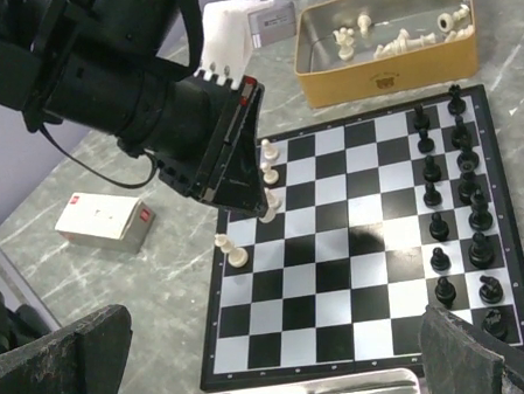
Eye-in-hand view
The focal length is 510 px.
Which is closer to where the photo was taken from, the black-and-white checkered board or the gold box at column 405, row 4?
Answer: the black-and-white checkered board
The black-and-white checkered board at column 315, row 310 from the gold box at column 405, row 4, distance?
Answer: approximately 391 mm
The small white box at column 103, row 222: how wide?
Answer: approximately 60 mm
